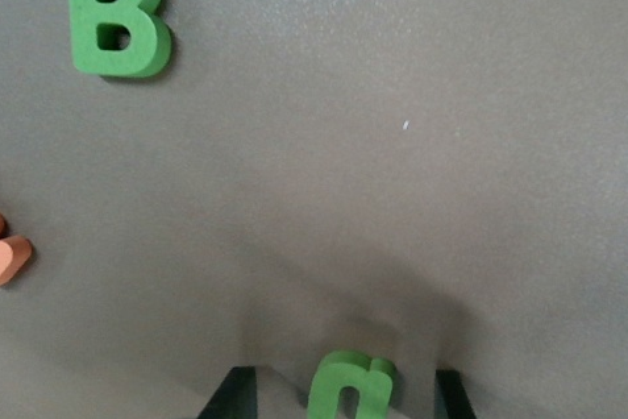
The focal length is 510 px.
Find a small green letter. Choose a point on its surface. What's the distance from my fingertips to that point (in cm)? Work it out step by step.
Where the fingertips would meet: at (343, 412), depth ≈ 16.4 cm
Small green letter: at (121, 41), depth ≈ 14.0 cm
Forward = object depth - fingertip depth = 14.0 - 16.4 = -2.4 cm
Right of the fingertips ≈ -6.0 cm
Down from the fingertips ≈ -11.1 cm
Distance = sqrt(forward^2 + right^2 + down^2) = sqrt((-2.4)^2 + (-6.0)^2 + (-11.1)^2) = 12.8 cm
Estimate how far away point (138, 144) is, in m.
0.15
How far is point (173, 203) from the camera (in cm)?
14.9
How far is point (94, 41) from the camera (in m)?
0.14
